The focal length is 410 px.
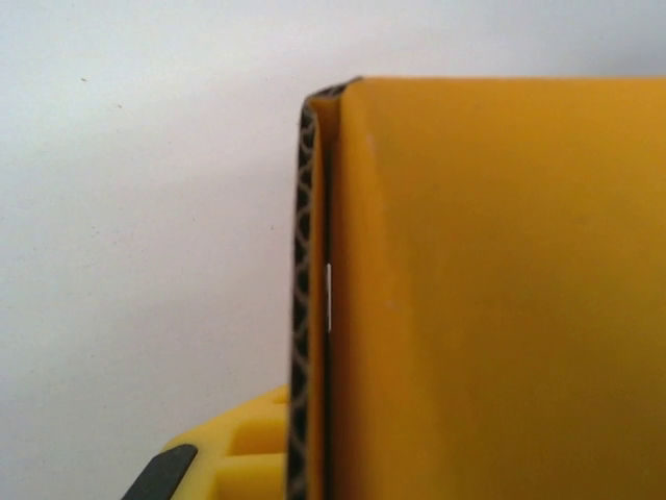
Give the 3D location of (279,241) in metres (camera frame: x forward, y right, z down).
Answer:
(0.144, -0.018, -0.003)

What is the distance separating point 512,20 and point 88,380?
0.23 metres

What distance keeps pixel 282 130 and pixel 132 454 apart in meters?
0.12

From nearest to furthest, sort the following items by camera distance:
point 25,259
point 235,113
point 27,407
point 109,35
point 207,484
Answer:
point 207,484, point 27,407, point 25,259, point 235,113, point 109,35

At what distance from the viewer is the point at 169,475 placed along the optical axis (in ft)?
0.20

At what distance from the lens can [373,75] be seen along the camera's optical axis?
179 mm

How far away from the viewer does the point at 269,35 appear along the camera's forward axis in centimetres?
19.0

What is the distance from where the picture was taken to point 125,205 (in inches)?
5.90

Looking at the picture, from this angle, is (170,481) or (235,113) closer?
(170,481)

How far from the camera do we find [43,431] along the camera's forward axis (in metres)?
0.12

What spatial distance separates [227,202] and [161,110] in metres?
0.06

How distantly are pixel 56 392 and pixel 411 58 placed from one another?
0.19 m

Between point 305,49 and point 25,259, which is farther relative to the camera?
point 305,49

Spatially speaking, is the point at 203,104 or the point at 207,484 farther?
the point at 203,104

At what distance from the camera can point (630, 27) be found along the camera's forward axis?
194mm

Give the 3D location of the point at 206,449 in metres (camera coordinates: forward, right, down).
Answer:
(0.066, -0.020, 0.032)

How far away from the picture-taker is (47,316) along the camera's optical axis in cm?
13.2

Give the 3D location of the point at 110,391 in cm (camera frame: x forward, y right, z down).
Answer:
(12.2, -6.6, 4.2)

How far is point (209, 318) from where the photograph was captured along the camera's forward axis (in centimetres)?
13.2

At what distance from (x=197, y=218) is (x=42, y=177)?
65 mm

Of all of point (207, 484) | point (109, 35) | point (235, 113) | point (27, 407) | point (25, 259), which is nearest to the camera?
point (207, 484)

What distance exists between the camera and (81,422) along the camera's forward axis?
0.12 metres

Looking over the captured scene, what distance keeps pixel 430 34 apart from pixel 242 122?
9.9 centimetres
